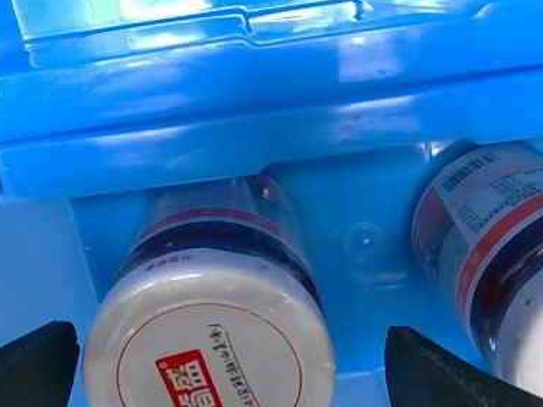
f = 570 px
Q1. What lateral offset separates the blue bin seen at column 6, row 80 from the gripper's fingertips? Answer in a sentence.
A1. The arm's lateral step to align the jaws with the blue bin seen at column 6, row 80 is 3.5 cm left.

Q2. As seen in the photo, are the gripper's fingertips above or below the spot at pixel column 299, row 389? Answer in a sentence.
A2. The gripper's fingertips appear above the spot at pixel column 299, row 389 in the photo.

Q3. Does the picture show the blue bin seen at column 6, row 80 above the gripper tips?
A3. Yes.

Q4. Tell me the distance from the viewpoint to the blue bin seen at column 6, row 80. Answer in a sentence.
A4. In camera coordinates, the blue bin seen at column 6, row 80 has a depth of 9.3 cm.

